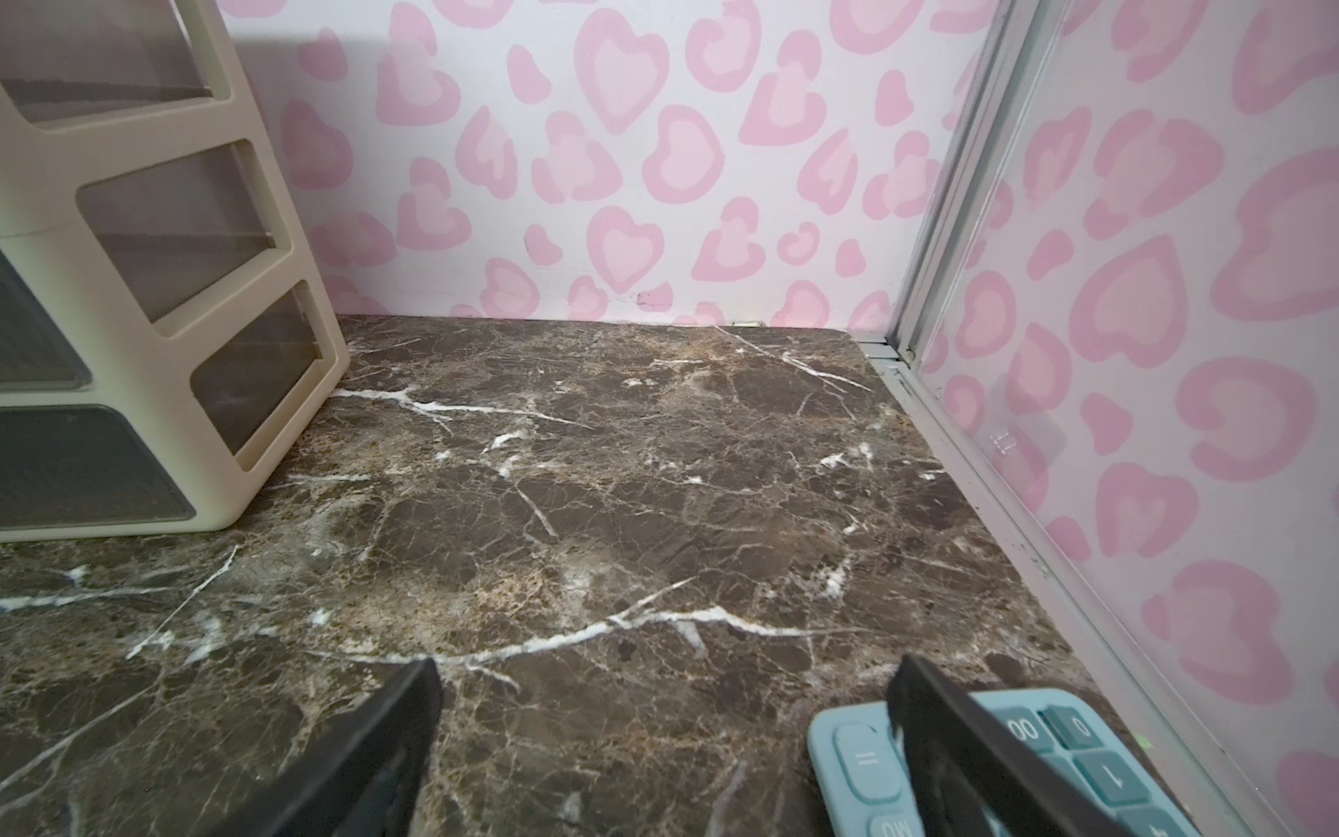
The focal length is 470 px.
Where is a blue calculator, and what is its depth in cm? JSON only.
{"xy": [858, 748], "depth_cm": 17.4}
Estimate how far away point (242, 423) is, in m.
0.251
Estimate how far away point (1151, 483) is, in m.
0.289
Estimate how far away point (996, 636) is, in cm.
22.8
